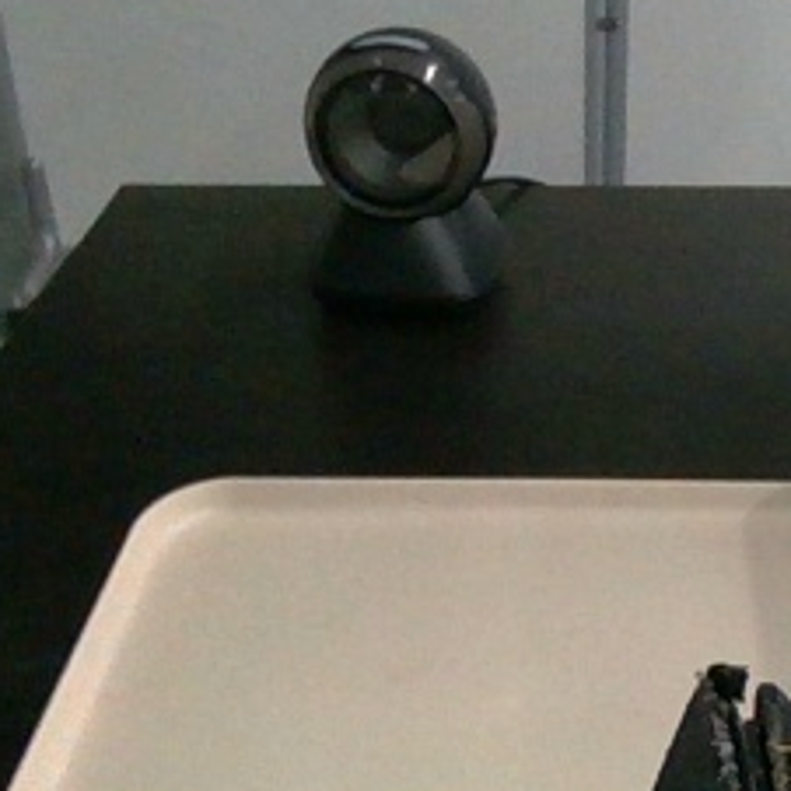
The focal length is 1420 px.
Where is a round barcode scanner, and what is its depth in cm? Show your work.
Position in the image: (400, 120)
Edges: (395, 28), (411, 304)
Apparent span = sqrt((411 - 395)^2 + (304 - 28)^2) = 276 px
True span ≈ 13.3 cm
Depth = focal length * true span / apparent span = 1420 * 13.3 / 276 = 68.4 cm
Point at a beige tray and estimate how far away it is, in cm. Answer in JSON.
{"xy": [358, 715], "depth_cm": 47.6}
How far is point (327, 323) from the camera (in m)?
0.704
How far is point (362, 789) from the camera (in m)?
0.448
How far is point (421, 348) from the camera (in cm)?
68.4
